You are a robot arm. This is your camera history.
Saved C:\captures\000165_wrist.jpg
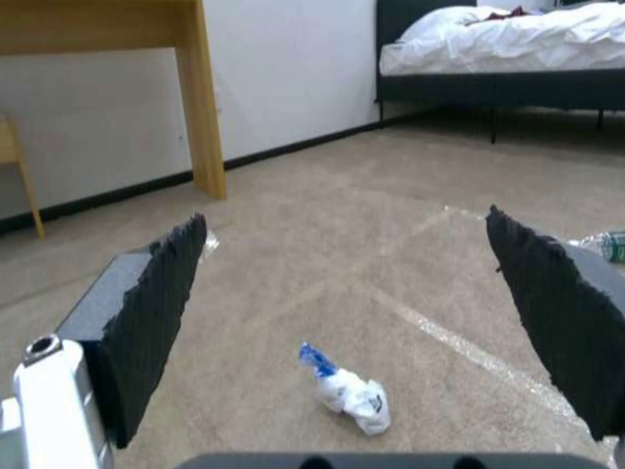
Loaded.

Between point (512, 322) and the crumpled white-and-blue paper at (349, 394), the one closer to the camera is the crumpled white-and-blue paper at (349, 394).
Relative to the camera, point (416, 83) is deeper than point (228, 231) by 1.16 m.
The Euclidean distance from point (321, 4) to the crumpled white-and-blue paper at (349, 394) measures 2.27 m.
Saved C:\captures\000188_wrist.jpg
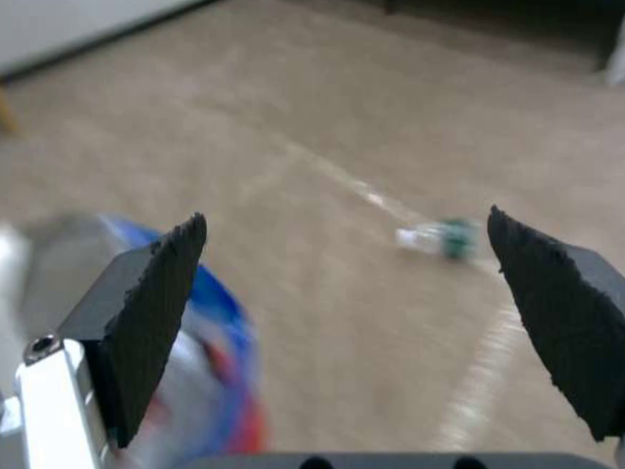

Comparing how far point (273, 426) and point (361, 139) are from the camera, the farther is point (361, 139).
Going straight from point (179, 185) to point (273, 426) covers 0.66 m.
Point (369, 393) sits 0.62 m from the camera.
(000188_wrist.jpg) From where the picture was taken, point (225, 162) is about 1.11 m away.
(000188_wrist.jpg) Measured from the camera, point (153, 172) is 1.11 m away.
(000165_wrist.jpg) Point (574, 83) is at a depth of 1.77 m.
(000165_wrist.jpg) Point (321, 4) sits 2.39 m from the camera.
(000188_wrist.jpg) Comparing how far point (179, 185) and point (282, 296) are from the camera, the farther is point (179, 185).
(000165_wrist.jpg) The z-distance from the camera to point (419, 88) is 2.53 m.
